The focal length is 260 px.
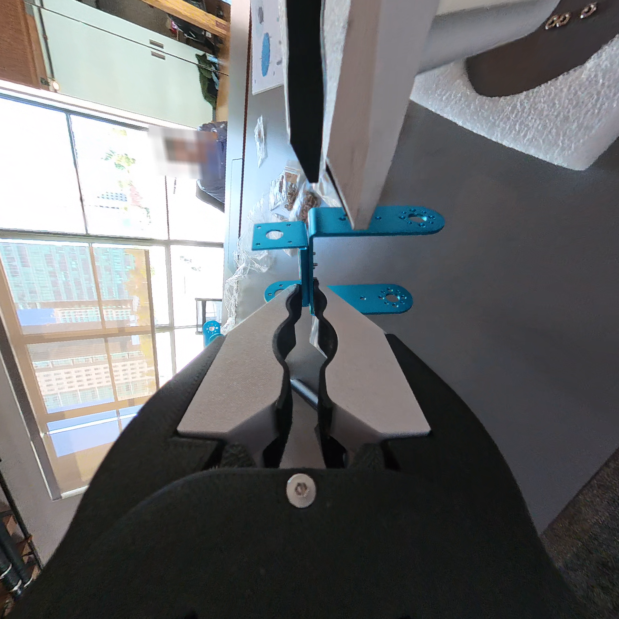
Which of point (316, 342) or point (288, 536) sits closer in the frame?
point (288, 536)

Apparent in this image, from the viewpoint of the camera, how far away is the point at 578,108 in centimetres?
9.5

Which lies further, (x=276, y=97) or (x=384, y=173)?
(x=276, y=97)

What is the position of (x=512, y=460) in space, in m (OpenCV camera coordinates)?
(0.103, 0.076, 0.131)

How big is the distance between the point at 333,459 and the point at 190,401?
0.25 metres

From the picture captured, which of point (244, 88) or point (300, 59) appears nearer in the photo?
point (300, 59)

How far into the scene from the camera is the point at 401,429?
65 millimetres

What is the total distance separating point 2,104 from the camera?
2243 millimetres

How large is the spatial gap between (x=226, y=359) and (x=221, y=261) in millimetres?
3884

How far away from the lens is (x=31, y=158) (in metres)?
2.44

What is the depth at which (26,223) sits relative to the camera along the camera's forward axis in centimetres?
259.9

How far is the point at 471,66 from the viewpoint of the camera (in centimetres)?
13.7

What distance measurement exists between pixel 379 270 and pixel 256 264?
0.963 feet

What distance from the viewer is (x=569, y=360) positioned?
0.11m

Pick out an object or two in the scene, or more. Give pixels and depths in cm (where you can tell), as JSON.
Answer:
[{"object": "white foam block", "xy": [535, 110], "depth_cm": 10.6}, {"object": "dark table", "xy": [502, 335], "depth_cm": 13.2}, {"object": "blue metal bracket", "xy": [375, 224]}]

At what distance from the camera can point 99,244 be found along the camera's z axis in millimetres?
2947

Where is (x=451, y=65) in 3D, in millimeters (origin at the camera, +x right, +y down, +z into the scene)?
(75, -128, 137)

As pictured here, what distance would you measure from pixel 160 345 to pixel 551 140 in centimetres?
431.5
